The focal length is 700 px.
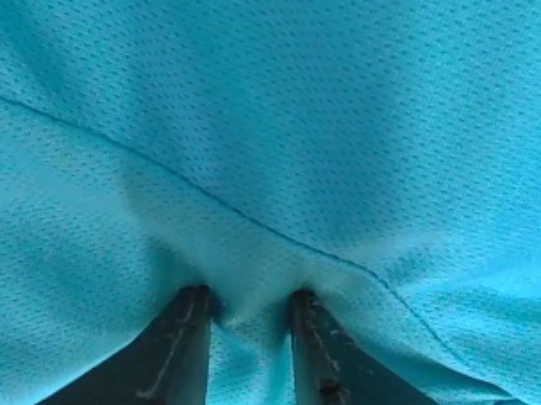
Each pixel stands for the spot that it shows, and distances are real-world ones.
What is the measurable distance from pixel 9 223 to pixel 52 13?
0.044m

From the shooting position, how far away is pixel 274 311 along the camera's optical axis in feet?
0.485

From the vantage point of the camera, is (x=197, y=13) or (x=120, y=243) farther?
(x=120, y=243)

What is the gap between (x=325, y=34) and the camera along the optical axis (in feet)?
0.383

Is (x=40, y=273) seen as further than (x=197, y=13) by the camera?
Yes

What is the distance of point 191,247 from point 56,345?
39 mm

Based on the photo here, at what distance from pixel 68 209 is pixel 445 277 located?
7.7cm

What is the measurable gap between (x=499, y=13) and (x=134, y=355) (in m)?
0.083

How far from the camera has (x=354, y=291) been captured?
0.477 ft

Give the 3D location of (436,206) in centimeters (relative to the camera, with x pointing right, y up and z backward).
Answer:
(3.2, -0.1, -13.3)

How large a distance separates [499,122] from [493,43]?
14mm

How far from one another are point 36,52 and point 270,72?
3.9 cm

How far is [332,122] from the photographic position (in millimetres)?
125

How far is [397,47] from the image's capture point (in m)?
0.121

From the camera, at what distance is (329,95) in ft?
0.402

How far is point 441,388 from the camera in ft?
0.517

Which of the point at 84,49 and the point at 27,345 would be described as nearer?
the point at 84,49

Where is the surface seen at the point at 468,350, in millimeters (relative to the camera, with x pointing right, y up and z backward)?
(44, -33, -153)

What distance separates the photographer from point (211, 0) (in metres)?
0.110

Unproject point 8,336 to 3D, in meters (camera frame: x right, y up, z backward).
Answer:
(-0.055, -0.028, -0.144)

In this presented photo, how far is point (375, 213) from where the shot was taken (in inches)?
5.26
